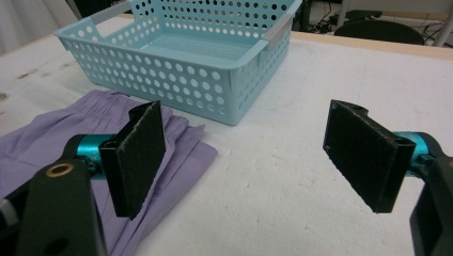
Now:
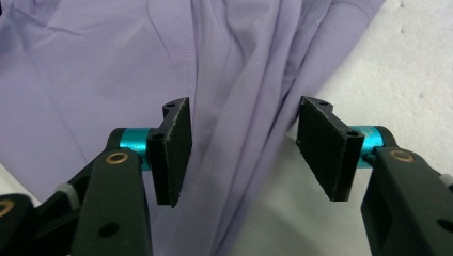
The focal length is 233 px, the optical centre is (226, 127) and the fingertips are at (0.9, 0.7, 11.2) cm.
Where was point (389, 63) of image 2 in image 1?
[215, 187]
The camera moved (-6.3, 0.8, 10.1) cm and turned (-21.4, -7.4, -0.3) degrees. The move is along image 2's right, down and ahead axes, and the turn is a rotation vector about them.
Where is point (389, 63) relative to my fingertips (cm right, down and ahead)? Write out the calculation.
In image 1: (215, 187)
Lens distortion: small
Without the rotation = (215, 187) rotated by (21.4, 7.4, 0.3) degrees = (245, 98)
Shift in x = 245 - 389 = -144 px
Pixels from centre = 245 - 226 = 19 px
Depth = (focal length × move right - pixels from centre × move ahead) / shift = (233 × (-6.3) - 19 × 10.1) / (-144) = (-1467.9 - 191.9) / (-144) = -1659.8 / (-144) = 11.5 cm
Right of the camera = (x - centre x) × depth / focal length = (389 - 226) × 11.5 / 233 = 8.0 cm
Down from the camera = (y - centre y) × depth / focal length = (63 - 127) × 11.5 / 233 = -3.2 cm
Offset = (right, down, depth) - fingertips = (8.0, -3.2, 11.5) - (0.9, 0.7, 11.2) = (7.1, -3.9, 0.3) cm
Would closing now pinch that exact spot? no
